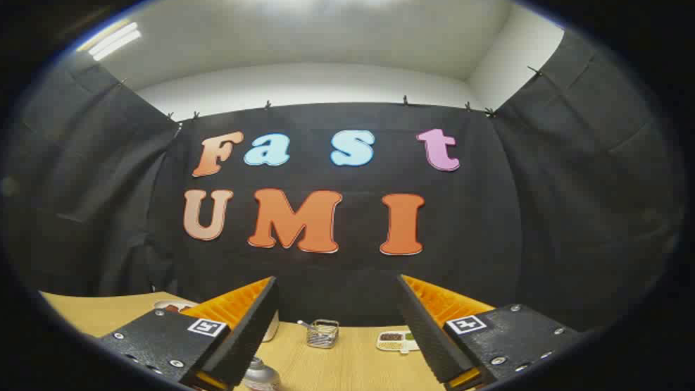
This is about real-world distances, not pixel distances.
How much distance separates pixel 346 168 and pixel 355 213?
21.2cm

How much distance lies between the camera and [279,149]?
958 millimetres

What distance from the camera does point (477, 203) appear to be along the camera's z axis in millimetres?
853

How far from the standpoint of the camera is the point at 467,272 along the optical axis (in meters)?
0.78

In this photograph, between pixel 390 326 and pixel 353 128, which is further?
pixel 353 128

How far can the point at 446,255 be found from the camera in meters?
0.80

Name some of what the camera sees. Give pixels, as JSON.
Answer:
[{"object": "wooden table", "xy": [351, 375]}, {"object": "clear glass cup", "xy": [322, 332]}, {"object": "small bottle", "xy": [263, 382]}]

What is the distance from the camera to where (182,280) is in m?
0.81

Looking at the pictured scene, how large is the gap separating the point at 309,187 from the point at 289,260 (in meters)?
0.33

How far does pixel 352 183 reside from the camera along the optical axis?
896 millimetres

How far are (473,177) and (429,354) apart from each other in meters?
0.97

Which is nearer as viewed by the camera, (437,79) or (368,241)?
(368,241)

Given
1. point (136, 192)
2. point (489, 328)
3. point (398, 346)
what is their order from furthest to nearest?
point (136, 192) → point (398, 346) → point (489, 328)

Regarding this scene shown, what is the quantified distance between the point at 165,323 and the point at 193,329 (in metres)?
0.01

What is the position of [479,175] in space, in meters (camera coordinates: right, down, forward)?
(0.577, -0.100, 0.882)

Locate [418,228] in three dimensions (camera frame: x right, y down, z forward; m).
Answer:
(0.271, 0.142, 0.837)

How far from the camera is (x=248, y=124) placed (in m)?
1.02

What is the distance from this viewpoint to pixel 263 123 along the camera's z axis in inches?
39.88
